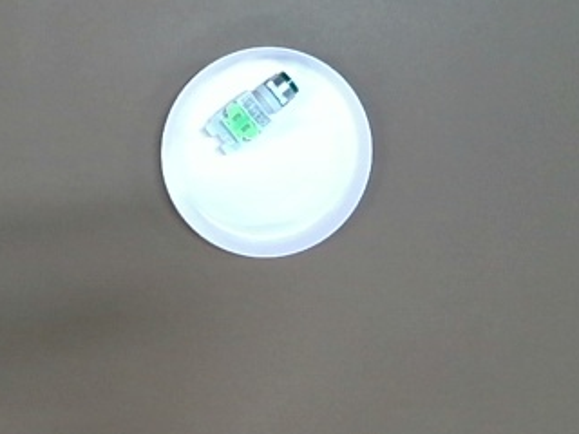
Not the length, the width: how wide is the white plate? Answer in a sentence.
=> My estimate is 18 cm.
